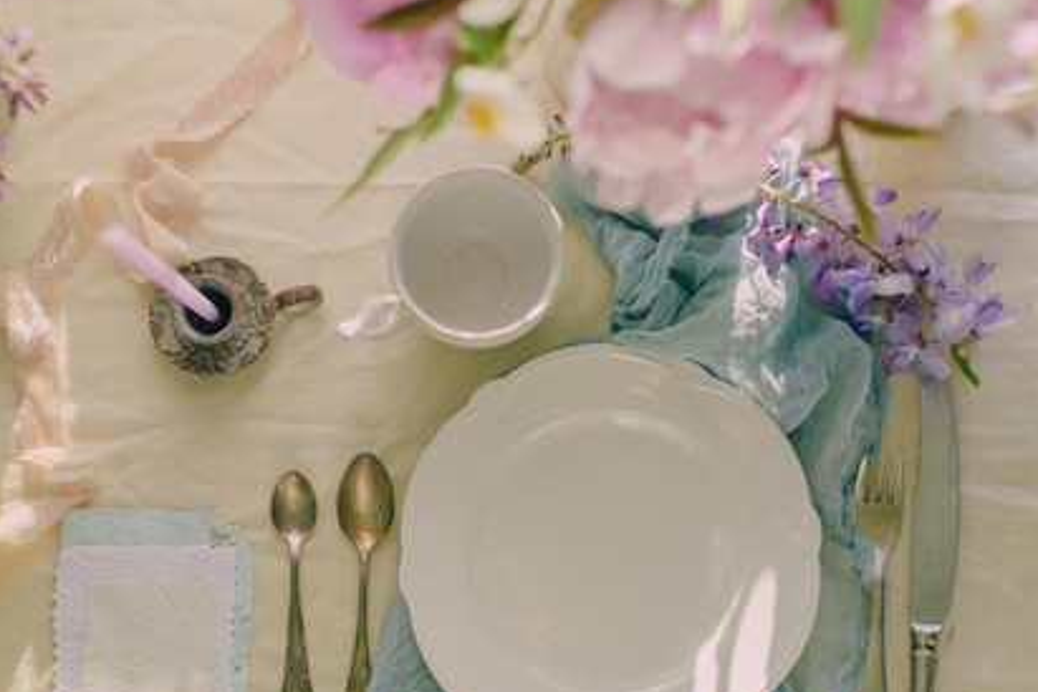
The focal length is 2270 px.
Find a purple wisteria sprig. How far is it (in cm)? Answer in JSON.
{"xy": [875, 266], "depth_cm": 117.5}
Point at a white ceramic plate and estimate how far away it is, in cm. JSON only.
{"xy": [607, 556], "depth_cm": 121.8}
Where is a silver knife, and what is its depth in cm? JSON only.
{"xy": [928, 609], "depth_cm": 119.9}
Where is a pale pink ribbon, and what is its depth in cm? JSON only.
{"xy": [49, 349], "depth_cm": 123.2}
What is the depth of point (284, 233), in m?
1.24
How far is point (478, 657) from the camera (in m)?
1.20
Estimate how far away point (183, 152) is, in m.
1.24
